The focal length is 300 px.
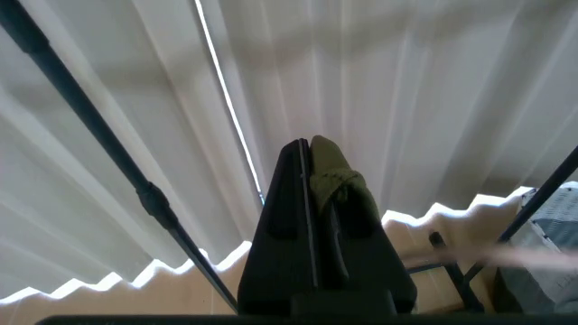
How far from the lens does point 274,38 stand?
1.878 ft

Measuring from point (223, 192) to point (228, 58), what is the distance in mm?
450

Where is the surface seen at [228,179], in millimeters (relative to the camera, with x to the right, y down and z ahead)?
(-151, 47, 836)

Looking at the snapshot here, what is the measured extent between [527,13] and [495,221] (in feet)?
2.729

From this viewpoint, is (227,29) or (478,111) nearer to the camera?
(227,29)

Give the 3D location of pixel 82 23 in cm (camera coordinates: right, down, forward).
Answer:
(-32.6, -22.7, 48.2)

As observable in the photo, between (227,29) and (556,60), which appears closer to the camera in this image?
(227,29)

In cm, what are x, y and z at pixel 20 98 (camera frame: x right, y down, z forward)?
(-51.2, -12.5, 57.9)

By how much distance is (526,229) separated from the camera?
719 millimetres

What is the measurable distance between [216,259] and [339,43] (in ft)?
2.887

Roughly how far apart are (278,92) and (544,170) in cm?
101.7

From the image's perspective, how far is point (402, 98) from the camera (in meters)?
0.716

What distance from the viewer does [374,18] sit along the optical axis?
1.868ft

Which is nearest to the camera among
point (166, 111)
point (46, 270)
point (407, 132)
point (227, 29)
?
point (227, 29)

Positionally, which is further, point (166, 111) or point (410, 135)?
point (410, 135)

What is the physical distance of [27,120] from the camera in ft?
2.031

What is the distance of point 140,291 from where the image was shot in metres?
1.142

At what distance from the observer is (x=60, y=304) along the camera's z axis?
3.760ft

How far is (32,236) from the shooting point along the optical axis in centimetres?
90.5

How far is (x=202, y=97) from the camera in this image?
2.075ft

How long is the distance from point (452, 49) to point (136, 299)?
130.2 centimetres

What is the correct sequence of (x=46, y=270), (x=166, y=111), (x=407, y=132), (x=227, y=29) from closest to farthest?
(x=227, y=29) → (x=166, y=111) → (x=407, y=132) → (x=46, y=270)

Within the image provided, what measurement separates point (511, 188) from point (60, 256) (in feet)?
5.352
